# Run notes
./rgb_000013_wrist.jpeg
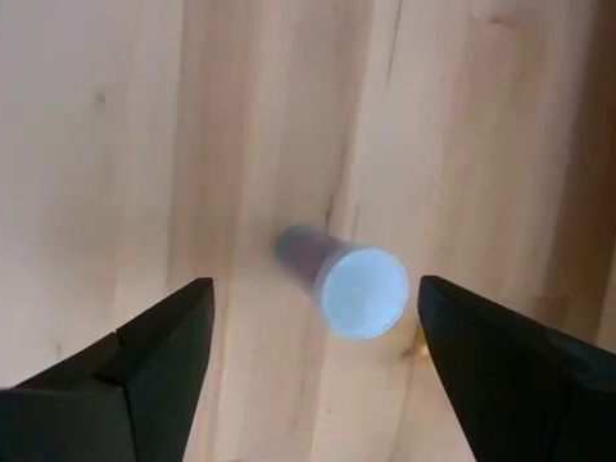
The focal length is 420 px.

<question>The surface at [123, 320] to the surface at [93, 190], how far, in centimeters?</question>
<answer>4.9 cm or so.</answer>
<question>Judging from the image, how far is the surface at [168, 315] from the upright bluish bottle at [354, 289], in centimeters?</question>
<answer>It's about 5.2 cm.</answer>
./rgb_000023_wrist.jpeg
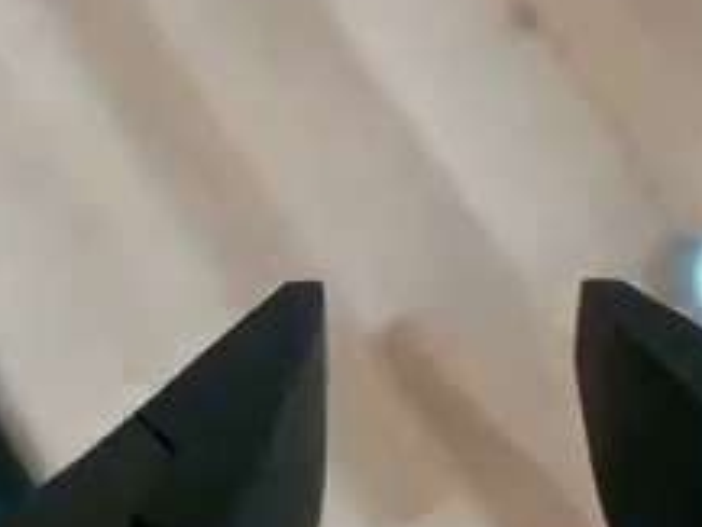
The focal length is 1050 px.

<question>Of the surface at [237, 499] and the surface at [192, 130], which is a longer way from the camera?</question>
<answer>My answer is the surface at [192, 130].</answer>
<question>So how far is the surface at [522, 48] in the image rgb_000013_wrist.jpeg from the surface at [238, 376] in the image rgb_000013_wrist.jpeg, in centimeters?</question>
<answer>I get 18.9 cm.</answer>
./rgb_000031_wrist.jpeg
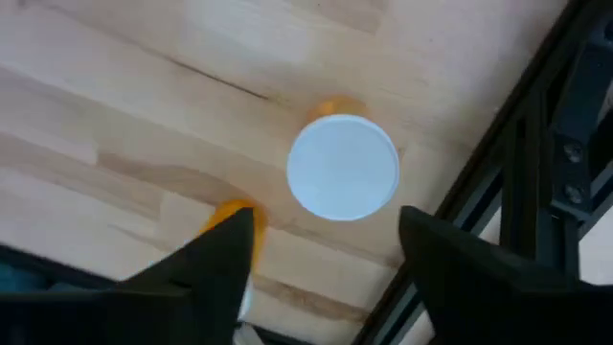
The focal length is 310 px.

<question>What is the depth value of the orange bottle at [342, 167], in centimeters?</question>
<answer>Depth: 12.7 cm.</answer>
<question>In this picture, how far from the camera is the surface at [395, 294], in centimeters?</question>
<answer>Somewhere near 22.3 cm.</answer>
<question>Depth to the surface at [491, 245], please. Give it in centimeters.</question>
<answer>Its depth is about 7.8 cm.</answer>
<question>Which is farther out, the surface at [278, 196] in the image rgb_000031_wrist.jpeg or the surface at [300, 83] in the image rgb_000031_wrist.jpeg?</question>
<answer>The surface at [278, 196] in the image rgb_000031_wrist.jpeg sits farther back.</answer>
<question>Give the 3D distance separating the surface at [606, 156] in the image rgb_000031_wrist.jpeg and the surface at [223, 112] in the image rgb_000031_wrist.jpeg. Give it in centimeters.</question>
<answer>About 20.1 cm.</answer>
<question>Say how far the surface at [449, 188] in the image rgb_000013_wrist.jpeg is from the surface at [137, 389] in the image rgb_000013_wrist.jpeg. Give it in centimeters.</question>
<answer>About 16.0 cm.</answer>
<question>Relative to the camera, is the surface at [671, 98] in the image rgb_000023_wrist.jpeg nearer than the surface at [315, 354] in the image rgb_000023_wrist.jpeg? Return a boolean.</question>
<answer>false</answer>
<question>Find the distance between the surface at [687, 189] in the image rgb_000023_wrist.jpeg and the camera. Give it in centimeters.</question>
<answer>Around 27.9 cm.</answer>
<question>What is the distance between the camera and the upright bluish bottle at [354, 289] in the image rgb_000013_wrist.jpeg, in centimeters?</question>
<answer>That's 11.4 cm.</answer>
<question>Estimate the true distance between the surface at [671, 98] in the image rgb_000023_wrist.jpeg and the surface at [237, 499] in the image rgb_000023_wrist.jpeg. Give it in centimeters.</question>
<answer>Straight line: 24.1 cm.</answer>
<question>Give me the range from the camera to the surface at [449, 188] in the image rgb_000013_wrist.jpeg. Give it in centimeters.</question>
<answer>That's 18.7 cm.</answer>
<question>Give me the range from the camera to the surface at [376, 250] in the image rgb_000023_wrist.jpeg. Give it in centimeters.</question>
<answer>That's 29.2 cm.</answer>
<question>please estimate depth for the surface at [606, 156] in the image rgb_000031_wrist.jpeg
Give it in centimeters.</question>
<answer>14.8 cm from the camera.</answer>
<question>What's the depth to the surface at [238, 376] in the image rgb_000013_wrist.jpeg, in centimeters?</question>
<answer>16.9 cm.</answer>
